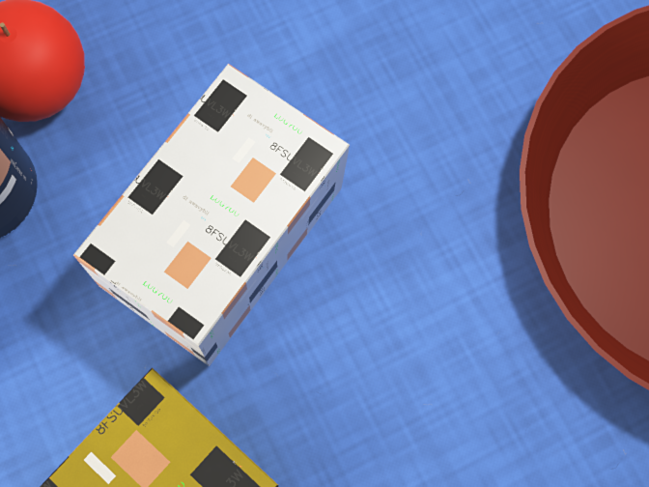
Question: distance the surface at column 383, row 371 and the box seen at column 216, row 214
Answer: It's about 0.132 m.

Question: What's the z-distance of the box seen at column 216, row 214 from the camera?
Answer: 0.466 m or so.

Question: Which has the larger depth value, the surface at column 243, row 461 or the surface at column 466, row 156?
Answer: The surface at column 466, row 156 is the more distant one.

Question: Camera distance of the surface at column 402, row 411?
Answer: It's 0.515 m away.

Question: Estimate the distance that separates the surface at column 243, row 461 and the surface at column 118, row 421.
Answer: They're about 0.067 m apart.

